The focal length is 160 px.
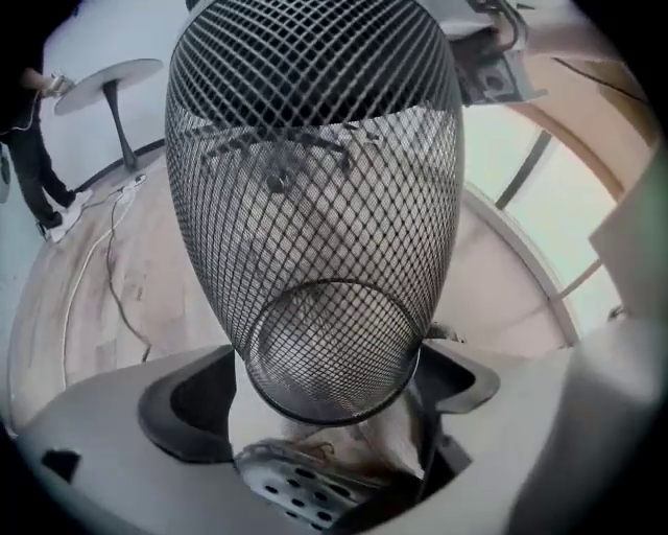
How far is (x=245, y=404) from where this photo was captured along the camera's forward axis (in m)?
0.168

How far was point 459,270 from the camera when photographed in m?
0.402

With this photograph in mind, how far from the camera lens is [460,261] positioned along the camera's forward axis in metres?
0.428

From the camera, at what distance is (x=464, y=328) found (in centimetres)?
28.9

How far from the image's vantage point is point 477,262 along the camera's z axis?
451 millimetres

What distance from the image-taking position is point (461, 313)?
0.312 metres

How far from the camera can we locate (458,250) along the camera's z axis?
0.466 metres

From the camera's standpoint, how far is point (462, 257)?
0.445m

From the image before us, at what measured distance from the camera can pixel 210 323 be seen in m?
0.221
